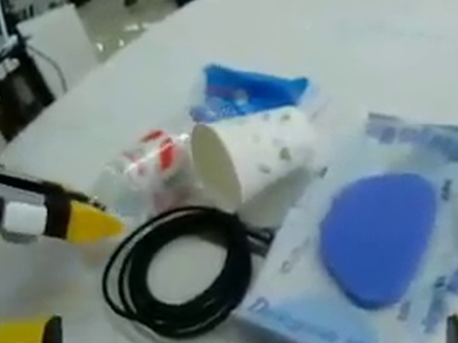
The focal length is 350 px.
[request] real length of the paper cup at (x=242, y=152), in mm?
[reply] Around 92 mm
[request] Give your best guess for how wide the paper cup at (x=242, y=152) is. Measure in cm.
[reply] Around 5 cm
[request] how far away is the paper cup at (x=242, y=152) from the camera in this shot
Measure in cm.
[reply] Around 23 cm
